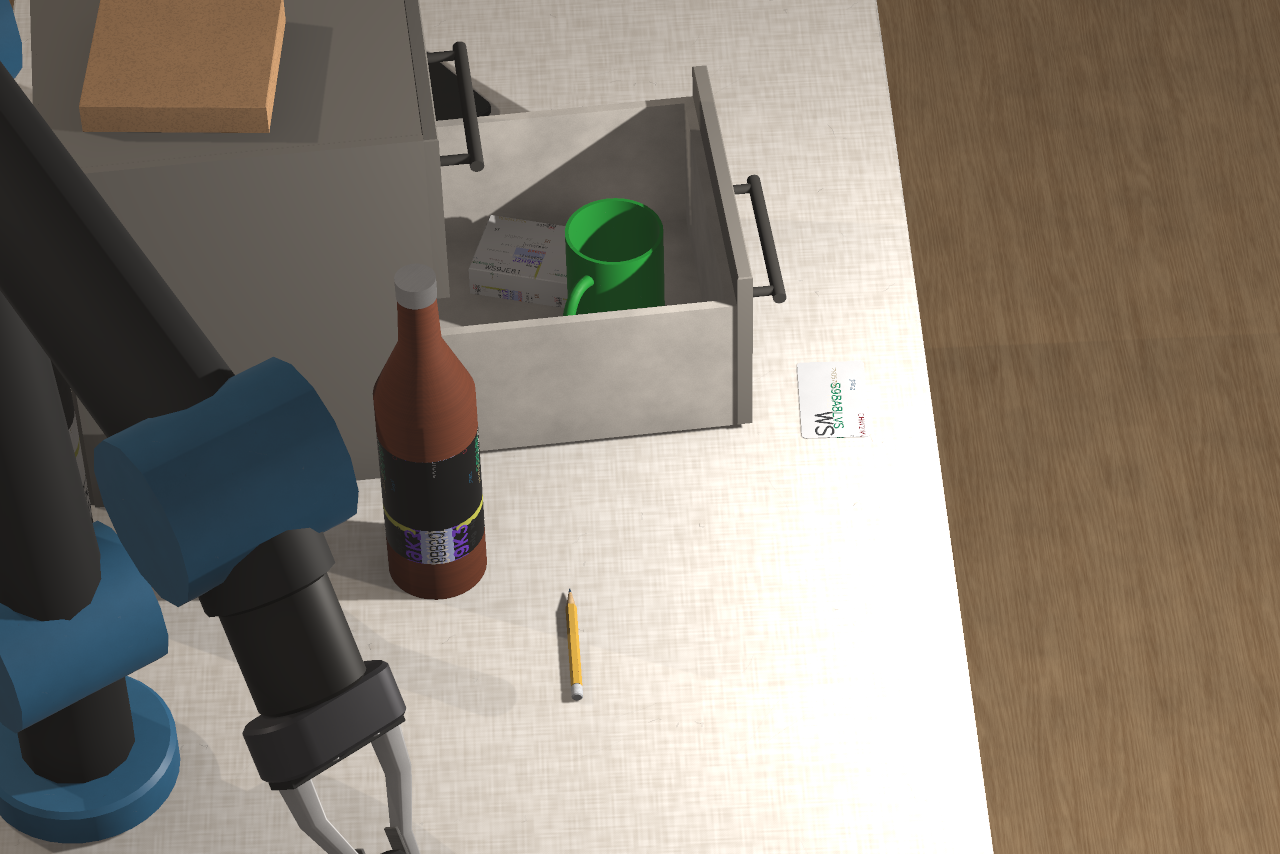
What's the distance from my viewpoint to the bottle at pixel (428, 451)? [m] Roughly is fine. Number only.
2.9
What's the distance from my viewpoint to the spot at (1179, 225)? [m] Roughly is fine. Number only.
4.2
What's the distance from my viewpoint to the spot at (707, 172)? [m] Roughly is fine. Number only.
3.1
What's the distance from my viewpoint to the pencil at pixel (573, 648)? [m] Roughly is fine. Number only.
3.0
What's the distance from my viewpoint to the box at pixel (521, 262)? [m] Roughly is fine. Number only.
3.2
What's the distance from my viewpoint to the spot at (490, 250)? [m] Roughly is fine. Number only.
3.2
